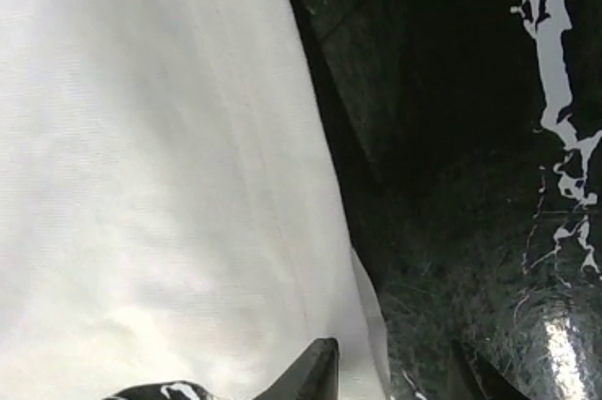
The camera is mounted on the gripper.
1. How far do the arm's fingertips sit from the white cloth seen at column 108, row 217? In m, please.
roughly 0.078 m
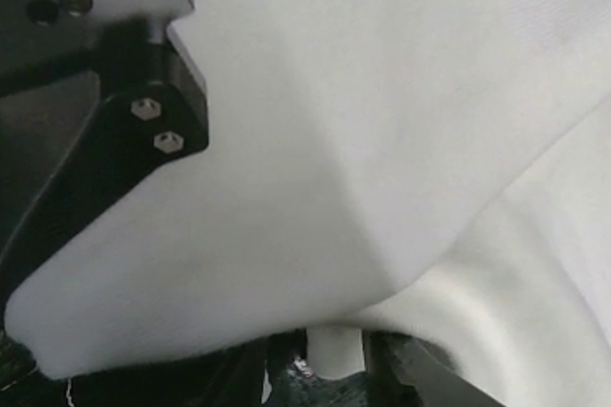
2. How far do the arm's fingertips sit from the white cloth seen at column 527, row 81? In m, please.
roughly 0.075 m
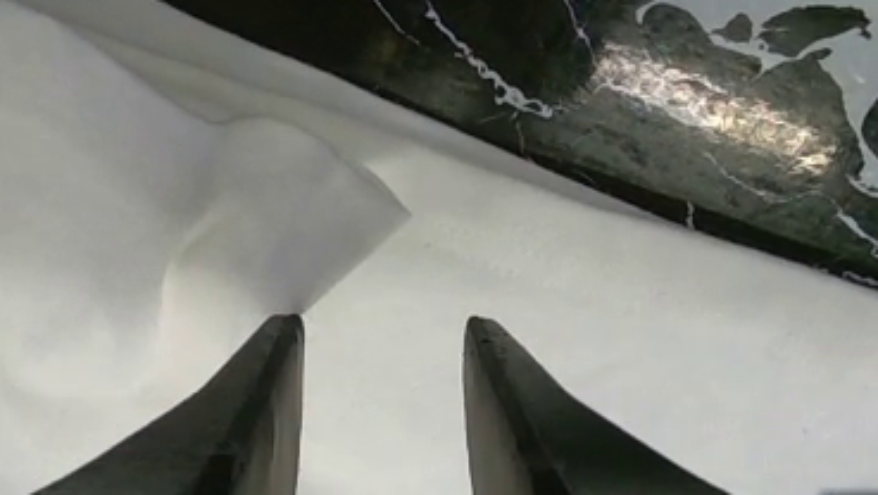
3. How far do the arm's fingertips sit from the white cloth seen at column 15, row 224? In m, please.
roughly 0.065 m
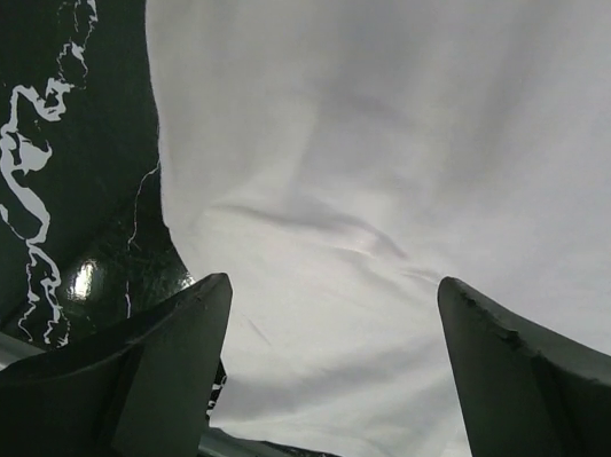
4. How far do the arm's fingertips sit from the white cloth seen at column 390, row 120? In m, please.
roughly 0.063 m
